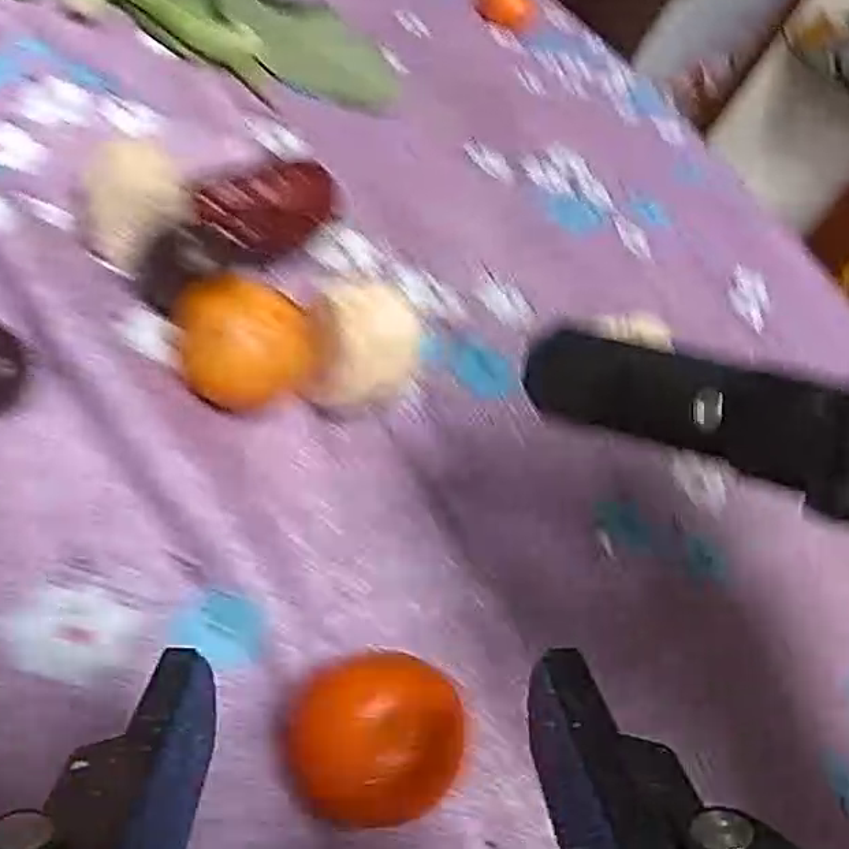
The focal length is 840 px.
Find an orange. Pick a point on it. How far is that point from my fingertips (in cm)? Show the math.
Where the fingertips would meet: pixel (372, 668), depth ~ 13.1 cm
Orange: pixel (373, 736), depth ~ 14.2 cm
Forward = object depth - fingertip depth = 14.2 - 13.1 = 1.1 cm
Right of the fingertips ~ 0.0 cm
Down from the fingertips ~ 1.6 cm
Straight-line distance = sqrt(forward**2 + right**2 + down**2) = sqrt(1.1**2 + 0.0**2 + 1.6**2) = 1.9 cm
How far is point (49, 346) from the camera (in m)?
0.197
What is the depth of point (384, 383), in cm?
21.4
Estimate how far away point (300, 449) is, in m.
0.211
